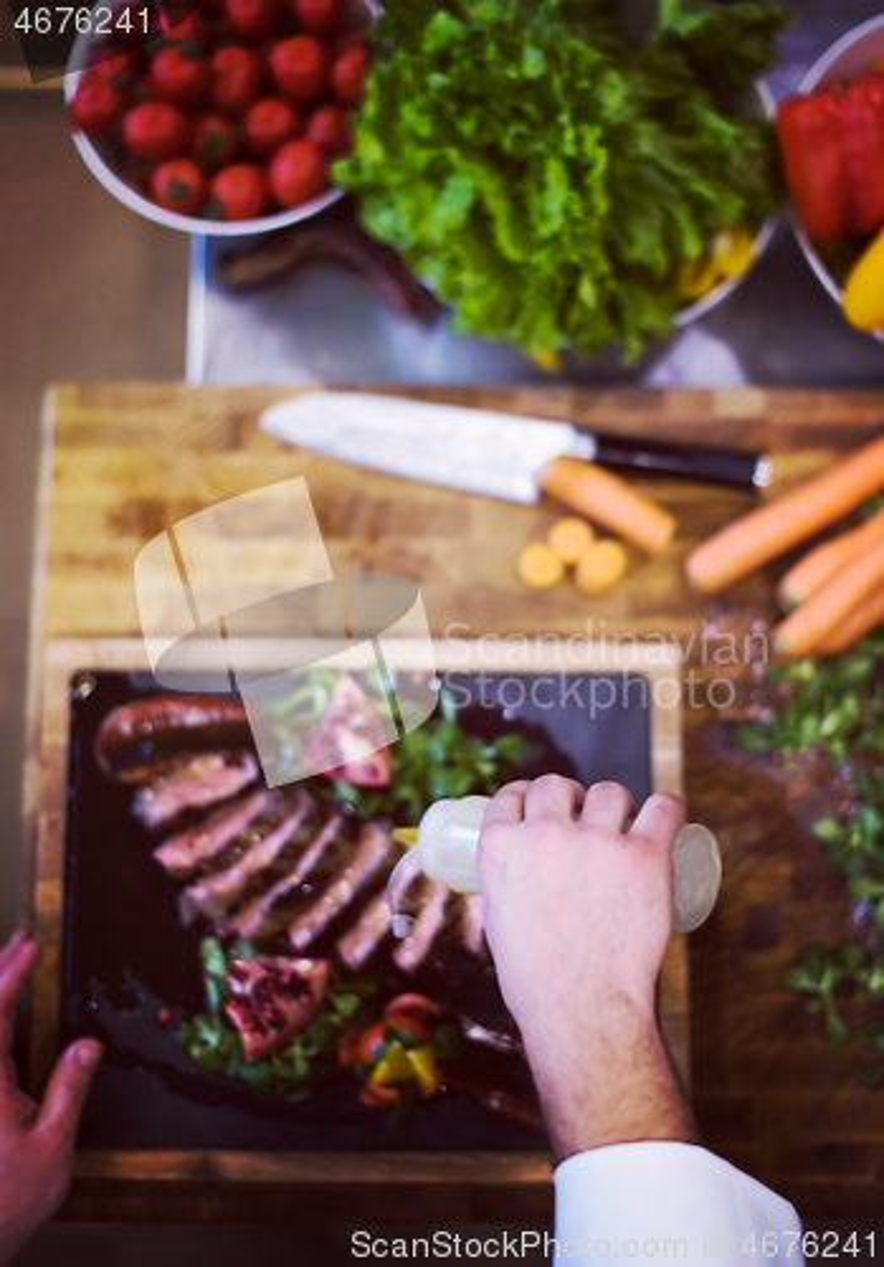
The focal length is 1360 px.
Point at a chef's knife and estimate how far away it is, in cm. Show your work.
Position in the image: (500, 454)
Opposite edges: (267, 414), (758, 485)
Apparent size = √((758 − 267)² + (485 − 414)²) = 496 px
True size ≈ 29.7 cm
Distance = focal length × true size ÷ apparent size = 1360 × 29.7 ÷ 496 = 81.4 cm
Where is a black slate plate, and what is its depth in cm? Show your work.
Position in the image: (163, 951)
Opposite edges: (67, 1037), (644, 718)
Apparent size = √((644 − 67)² + (1037 − 718)²) = 659 px
True size ≈ 38.6 cm
Distance = focal length × true size ÷ apparent size = 1360 × 38.6 ÷ 659 = 79.7 cm
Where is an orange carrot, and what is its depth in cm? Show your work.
Position in the image: (609, 502)
Opposite edges: (545, 467), (669, 538)
Apparent size = √((669 − 545)² + (538 − 467)²) = 143 px
True size ≈ 8.5 cm
Distance = focal length × true size ÷ apparent size = 1360 × 8.5 ÷ 143 = 80.8 cm
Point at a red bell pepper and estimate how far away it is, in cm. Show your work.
Position in the image: (816, 163)
Opposite edges: (806, 97), (827, 241)
Apparent size = √((827 − 806)² + (241 − 97)²) = 146 px
True size ≈ 8.2 cm
Distance = focal length × true size ÷ apparent size = 1360 × 8.2 ÷ 146 = 76.4 cm
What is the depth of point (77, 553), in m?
0.83
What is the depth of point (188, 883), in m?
0.80
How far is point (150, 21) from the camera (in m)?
0.78
